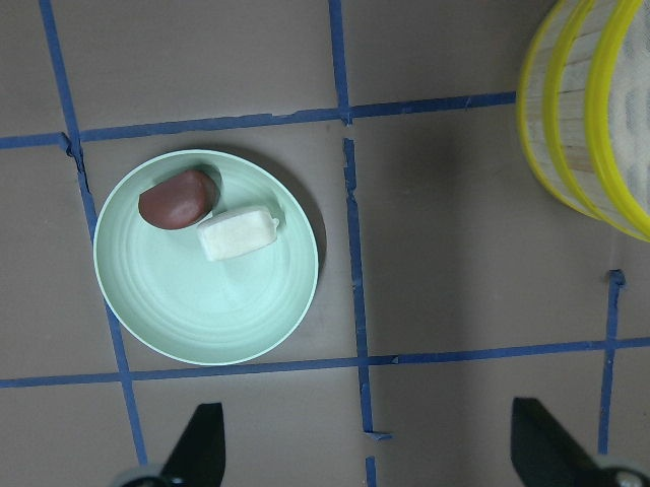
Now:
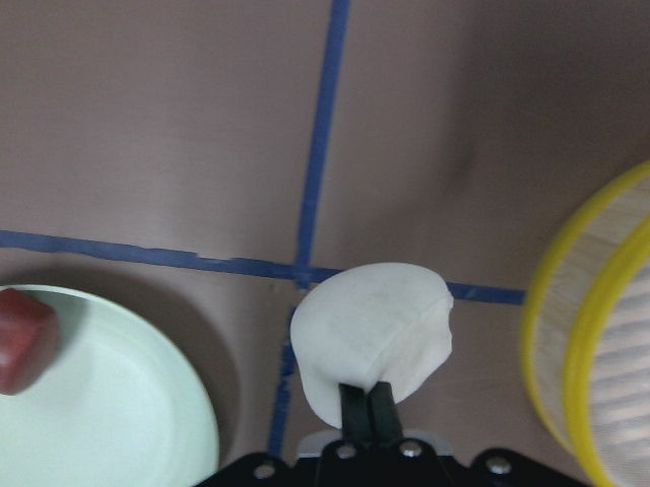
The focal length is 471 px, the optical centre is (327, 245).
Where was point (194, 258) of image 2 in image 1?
[270, 117]
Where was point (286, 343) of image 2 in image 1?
[346, 166]
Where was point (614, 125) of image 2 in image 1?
out of view
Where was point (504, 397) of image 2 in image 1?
[510, 177]
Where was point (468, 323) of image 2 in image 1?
[472, 125]
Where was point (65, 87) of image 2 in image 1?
[165, 15]
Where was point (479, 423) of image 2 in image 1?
[496, 201]
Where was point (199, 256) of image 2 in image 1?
[273, 115]
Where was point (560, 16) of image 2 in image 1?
out of view
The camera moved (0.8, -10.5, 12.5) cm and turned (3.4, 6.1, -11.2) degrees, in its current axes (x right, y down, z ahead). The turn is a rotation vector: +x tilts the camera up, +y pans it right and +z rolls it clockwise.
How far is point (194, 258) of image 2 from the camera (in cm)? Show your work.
In image 1: (270, 117)
Lens distortion: small
With the camera's turn undone = (270, 117) rotated by (-3.4, -6.1, 11.2) degrees = (243, 131)
Disparity in y = 131 - 258 = -127 px
Pixels from centre = 131 - 245 = -114 px
Depth = (focal length * move down - pixels from centre * move ahead) / disparity = (471 * (-10.5) - (-114) * 12.5) / (-127) = (-4945.5 - (-1425)) / (-127) = -3520.5 / (-127) = 27.7 cm
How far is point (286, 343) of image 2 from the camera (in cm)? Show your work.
In image 1: (346, 166)
Lens distortion: small
With the camera's turn undone = (346, 166) rotated by (-3.4, -6.1, 11.2) degrees = (308, 195)
Disparity in y = 195 - 343 = -148 px
Pixels from centre = 195 - 245 = -50 px
Depth = (focal length * move down - pixels from centre * move ahead) / disparity = (471 * (-10.5) - (-50) * 12.5) / (-148) = (-4945.5 - (-625)) / (-148) = -4320.5 / (-148) = 29.2 cm
